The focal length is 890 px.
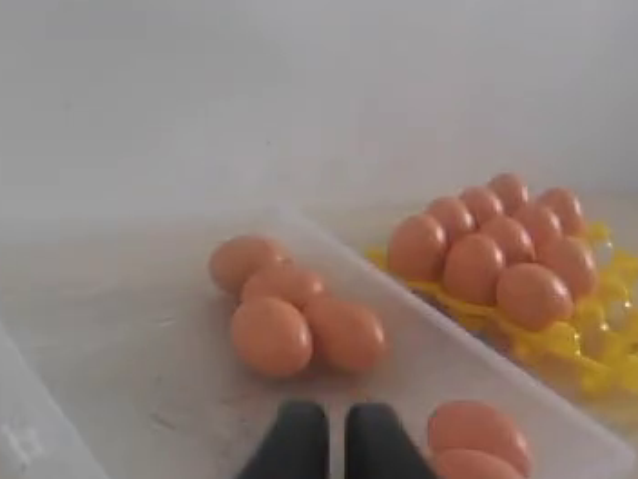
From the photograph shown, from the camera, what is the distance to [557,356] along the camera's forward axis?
589 mm

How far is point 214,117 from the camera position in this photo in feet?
2.199

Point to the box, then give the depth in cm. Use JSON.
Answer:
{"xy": [8, 412], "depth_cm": 43.5}

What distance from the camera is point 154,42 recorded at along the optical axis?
2.051ft

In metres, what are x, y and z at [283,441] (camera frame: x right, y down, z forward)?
(-0.004, 0.023, 0.101)

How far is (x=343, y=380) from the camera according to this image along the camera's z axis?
1.769 ft

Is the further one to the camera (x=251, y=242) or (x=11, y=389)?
(x=251, y=242)

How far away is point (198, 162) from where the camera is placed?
0.683 metres

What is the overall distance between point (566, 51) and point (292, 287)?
0.364 metres

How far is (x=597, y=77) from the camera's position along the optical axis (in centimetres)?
79.4

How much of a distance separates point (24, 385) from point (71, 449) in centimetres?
5.9

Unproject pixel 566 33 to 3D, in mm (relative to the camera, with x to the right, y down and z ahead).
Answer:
(210, -174, 758)

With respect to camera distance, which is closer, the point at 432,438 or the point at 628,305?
the point at 432,438

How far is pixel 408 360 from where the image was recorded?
539 mm

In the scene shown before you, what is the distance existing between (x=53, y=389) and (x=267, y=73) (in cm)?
29.1

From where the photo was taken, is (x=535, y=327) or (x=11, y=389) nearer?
(x=11, y=389)

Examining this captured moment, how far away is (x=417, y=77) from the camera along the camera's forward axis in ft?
2.365

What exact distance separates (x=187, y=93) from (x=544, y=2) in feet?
1.001
